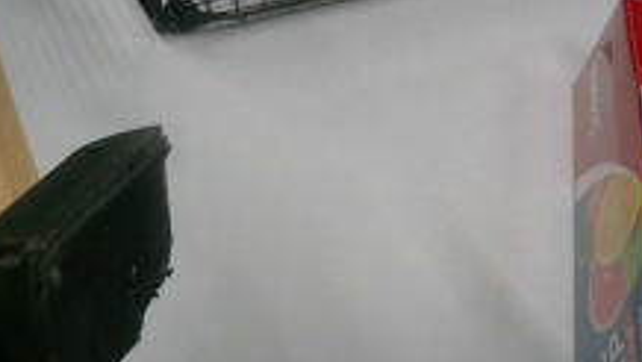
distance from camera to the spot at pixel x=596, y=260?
0.203 metres.

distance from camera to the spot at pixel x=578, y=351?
0.197 metres.

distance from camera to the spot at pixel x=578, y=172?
0.246 metres.

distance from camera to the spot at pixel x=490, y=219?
0.232 metres.

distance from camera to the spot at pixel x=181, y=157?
0.233 metres.

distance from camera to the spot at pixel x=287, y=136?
0.246 metres.

